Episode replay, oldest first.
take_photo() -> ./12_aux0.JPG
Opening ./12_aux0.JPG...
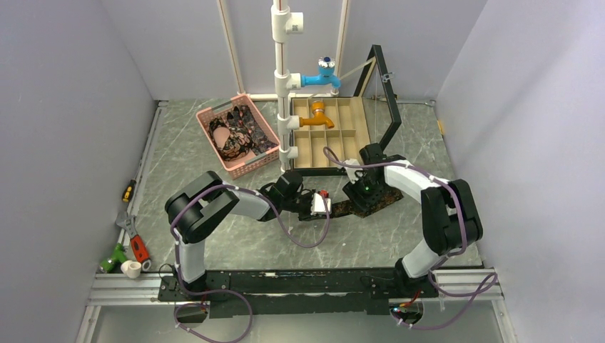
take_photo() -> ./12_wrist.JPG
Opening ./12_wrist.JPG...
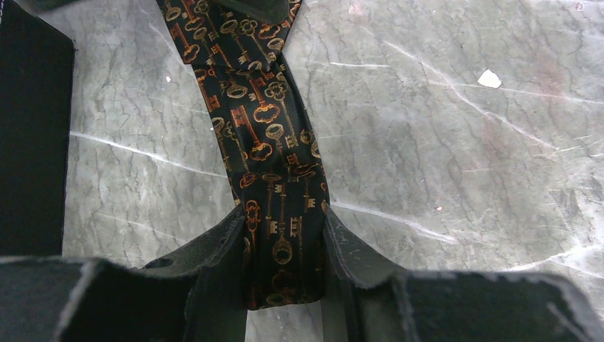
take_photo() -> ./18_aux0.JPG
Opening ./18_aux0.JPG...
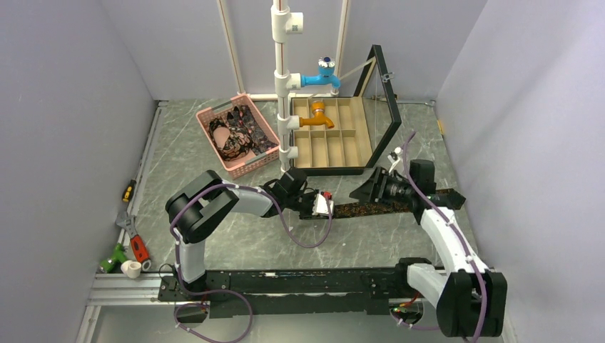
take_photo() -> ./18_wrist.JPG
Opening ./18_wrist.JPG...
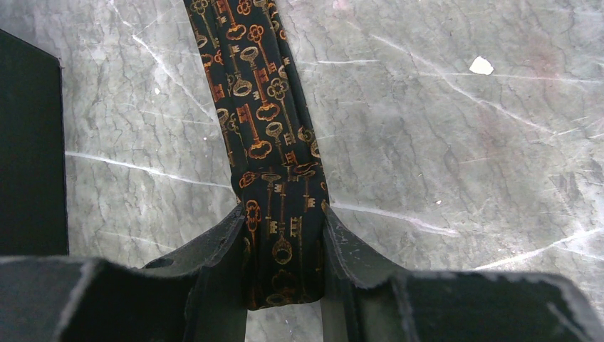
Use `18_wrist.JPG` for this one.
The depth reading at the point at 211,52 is 18 centimetres.
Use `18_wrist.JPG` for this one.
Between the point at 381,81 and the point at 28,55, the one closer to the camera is the point at 381,81.
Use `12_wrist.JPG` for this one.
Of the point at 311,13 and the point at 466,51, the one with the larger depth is the point at 311,13.
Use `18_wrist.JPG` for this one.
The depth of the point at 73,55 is 21 centimetres.
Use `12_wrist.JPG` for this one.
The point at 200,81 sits 18 centimetres from the camera.
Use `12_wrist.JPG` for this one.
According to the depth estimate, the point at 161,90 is 19 centimetres from the camera.
